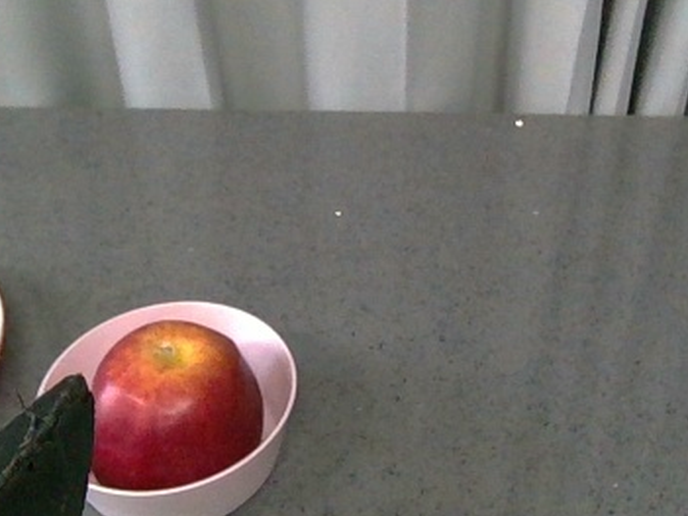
Would you need to slide right to line up with the bowl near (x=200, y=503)?
1. No
2. Yes
1. No
Would you need to slide right to line up with the apple?
1. Yes
2. No
2. No
remaining end effector advance to the apple?
1. 1.9 in
2. 6.6 in
3. 12.2 in
4. 3.6 in
2. 6.6 in
How far is the bowl in front of your fingers, counting only the direction they point?
1. 5.9 in
2. 3.3 in
1. 5.9 in
Report the bowl's offset above or below the gripper's aim line in the end effector's frame.
1. 7.8 in up
2. 7.8 in down
2. 7.8 in down
What is the vertical displacement of the apple from the gripper axis in the end effector's frame?
1. 6.2 in down
2. 6.2 in up
1. 6.2 in down
